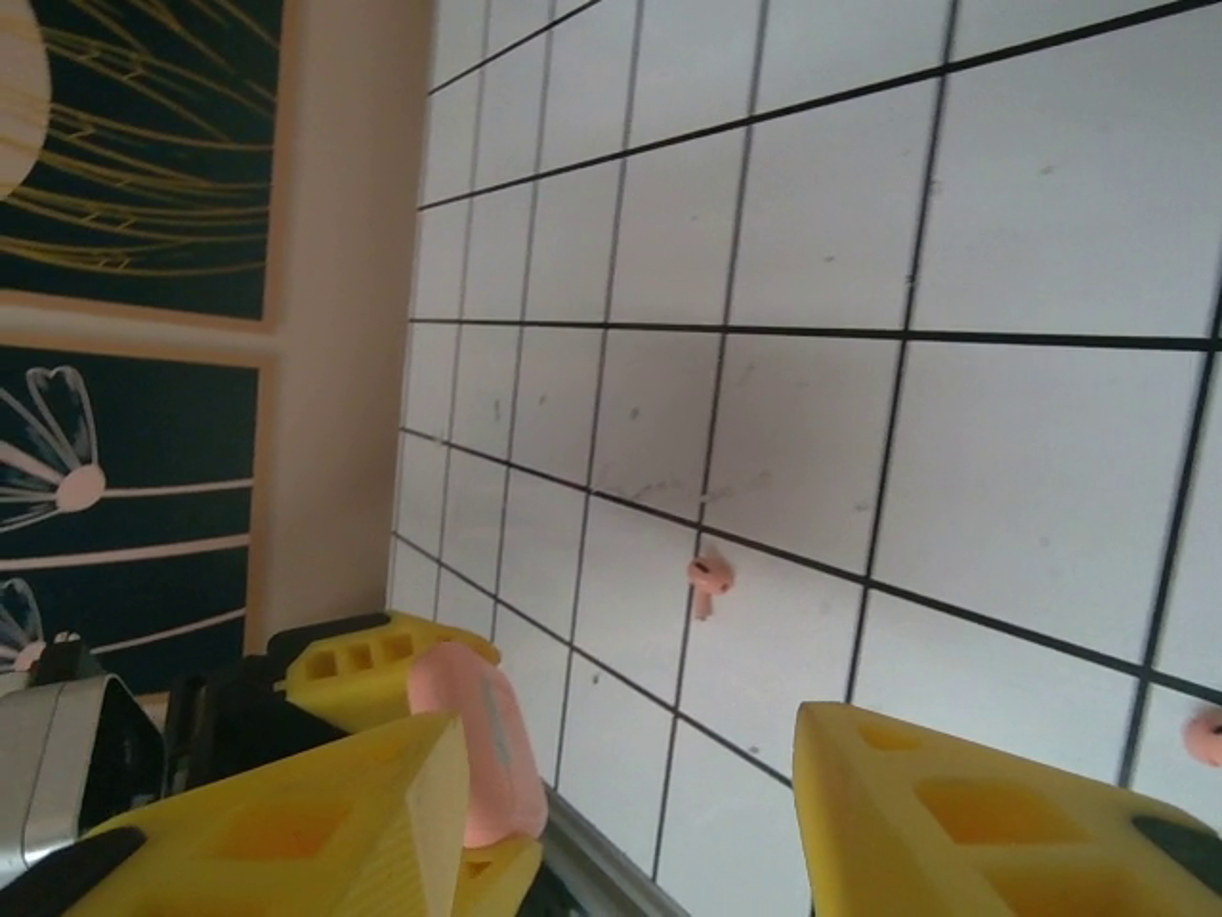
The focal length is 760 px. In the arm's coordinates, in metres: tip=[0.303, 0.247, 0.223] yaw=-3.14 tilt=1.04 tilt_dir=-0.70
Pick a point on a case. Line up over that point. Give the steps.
Case: pixel (480, 734)
Spot straight below the gripper: (1197, 629)
Offset right in the picture ≈ -0.115 m
Offset up in the picture ≈ -0.022 m
Picture right, in the arm's axes = (cos(yaw), sin(yaw)) = (cos(-3.14), sin(-3.14)) = (-1.000, -0.002)
Picture up, in the arm's axes = (-sin(yaw), cos(yaw)) = (0.002, -1.000)
Move = offset right · picture right + offset up · picture up = -0.115 · (-1.000, -0.002) + (-0.022) · (0.002, -1.000) = (0.115, 0.022) m
Goal = tip + move = (0.303, 0.247) + (0.115, 0.022) = (0.418, 0.269) m
Distance to move = √(0.115² + 0.022²) = 0.117 m
Lined up before the move (within 0.02 m)? 0.117 ≥ 0.02, so no
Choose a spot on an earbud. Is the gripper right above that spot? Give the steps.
Earbud: pixel (711, 579)
Spot straight below the gripper: (1197, 629)
Offset right in the picture ≈ -0.192 m
Offset up in the picture ≈ 0.015 m
Picture right, in the arm's axes = (cos(yaw), sin(yaw)) = (cos(-3.14), sin(-3.14)) = (-1.000, -0.002)
Picture up, in the arm's axes = (-sin(yaw), cos(yaw)) = (0.002, -1.000)
Move = offset right · picture right + offset up · picture up = -0.192 · (-1.000, -0.002) + 0.015 · (0.002, -1.000) = (0.192, -0.015) m
Goal = tip + move = (0.303, 0.247) + (0.192, -0.015) = (0.495, 0.232) m
Distance to move = √(0.192² + (-0.015)²) = 0.193 m
Lined up (within 0.02 m)? 0.193 ≥ 0.02, so no
